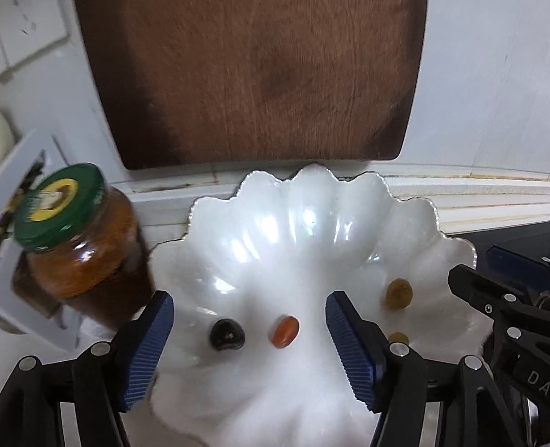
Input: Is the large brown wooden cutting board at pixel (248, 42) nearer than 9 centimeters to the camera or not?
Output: no
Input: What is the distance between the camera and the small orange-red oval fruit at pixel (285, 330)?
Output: about 21.1 centimeters
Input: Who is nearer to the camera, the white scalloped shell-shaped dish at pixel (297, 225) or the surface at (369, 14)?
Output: the surface at (369, 14)
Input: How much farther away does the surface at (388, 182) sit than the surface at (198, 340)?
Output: about 9.9 centimeters
